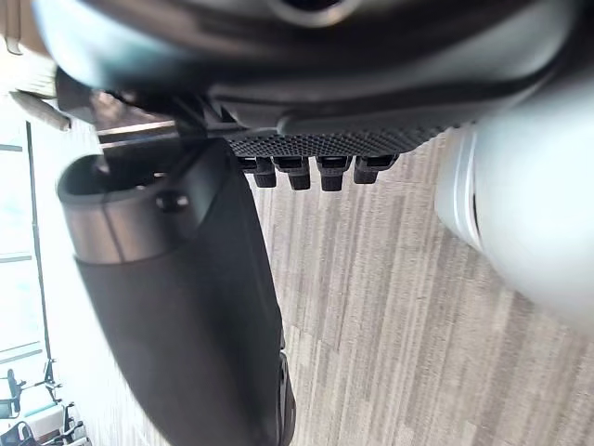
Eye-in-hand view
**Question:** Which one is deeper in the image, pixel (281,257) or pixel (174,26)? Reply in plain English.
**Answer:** That's pixel (281,257).

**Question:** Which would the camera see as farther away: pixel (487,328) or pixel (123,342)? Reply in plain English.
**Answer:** Pixel (487,328) is farther.

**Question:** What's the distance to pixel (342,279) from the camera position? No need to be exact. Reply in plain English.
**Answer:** Pixel (342,279) sits about 751 millimetres away.

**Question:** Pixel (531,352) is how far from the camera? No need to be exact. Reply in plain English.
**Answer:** I'd say 512 millimetres.

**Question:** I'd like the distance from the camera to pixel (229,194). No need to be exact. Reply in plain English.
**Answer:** 59 millimetres, roughly.

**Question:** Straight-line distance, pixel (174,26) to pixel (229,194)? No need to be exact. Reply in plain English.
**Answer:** Close to 30 millimetres.

